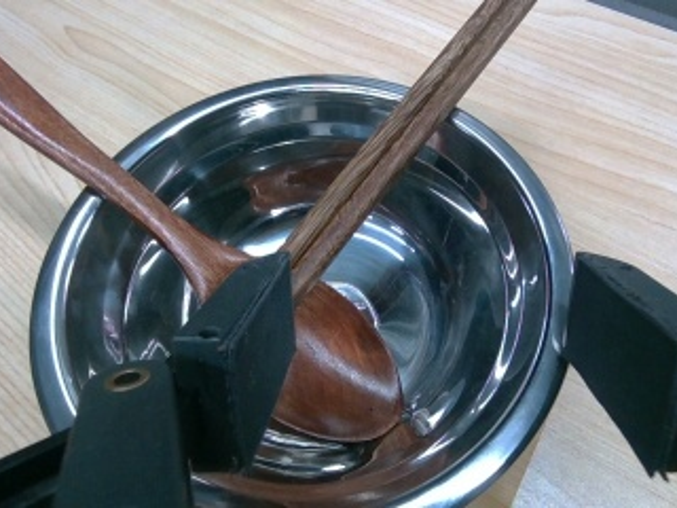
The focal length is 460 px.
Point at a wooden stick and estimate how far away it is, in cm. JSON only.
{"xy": [328, 225], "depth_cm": 9.7}
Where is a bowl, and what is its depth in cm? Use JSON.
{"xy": [451, 269], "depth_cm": 15.2}
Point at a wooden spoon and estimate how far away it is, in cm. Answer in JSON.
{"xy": [341, 396], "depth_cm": 12.9}
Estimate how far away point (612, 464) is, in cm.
14.1
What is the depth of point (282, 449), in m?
0.125
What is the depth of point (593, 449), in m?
0.143
